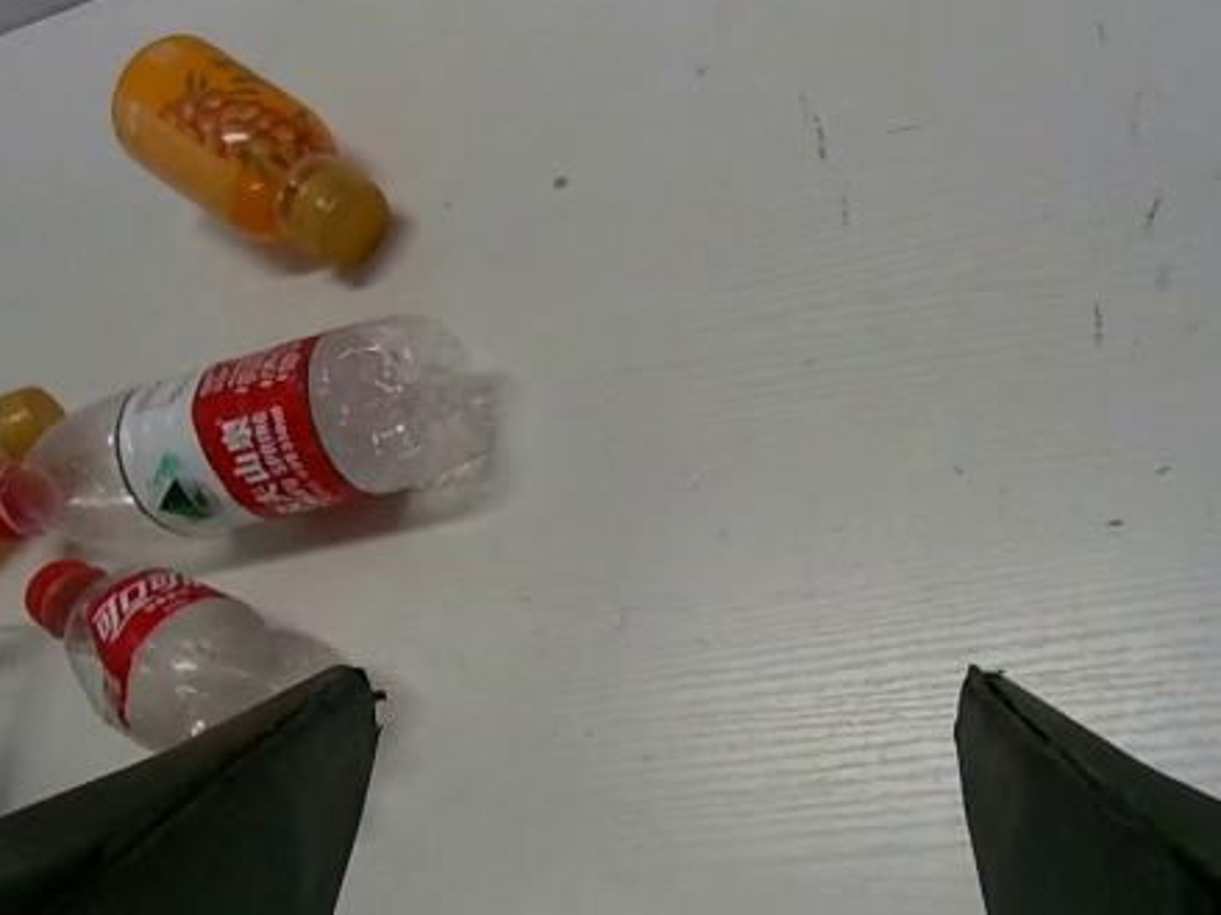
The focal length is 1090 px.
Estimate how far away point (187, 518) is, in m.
0.417
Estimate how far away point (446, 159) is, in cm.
48.2
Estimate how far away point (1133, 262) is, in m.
0.355
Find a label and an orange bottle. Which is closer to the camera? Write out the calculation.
Label: at (218, 446), depth ≈ 39.5 cm
Orange bottle: at (229, 140), depth ≈ 44.5 cm
Comparison: 39.5 < 44.5
Answer: label
